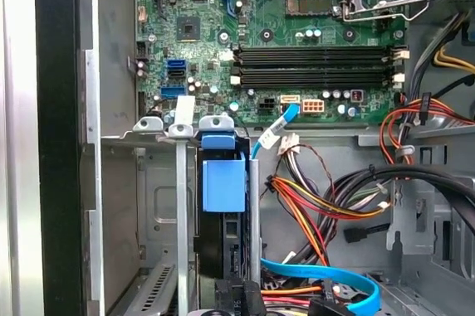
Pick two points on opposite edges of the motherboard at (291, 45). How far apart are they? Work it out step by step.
Actual size ≈ 23.7 cm
Opposite edges: (137, 45), (401, 45)
Size in pixels = 401 − 137 = 264 px
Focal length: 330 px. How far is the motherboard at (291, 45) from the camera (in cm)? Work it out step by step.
Distance = focal length × actual size / size in pixels = 330 × 23.7 / 264 = 29.6 cm
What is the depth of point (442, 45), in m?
0.28
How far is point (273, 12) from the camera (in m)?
0.30
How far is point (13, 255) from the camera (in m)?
0.33
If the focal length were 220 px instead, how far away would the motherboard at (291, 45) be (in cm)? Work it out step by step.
Distance = focal length × actual size / size in pixels = 220 × 23.7 / 264 = 19.8 cm
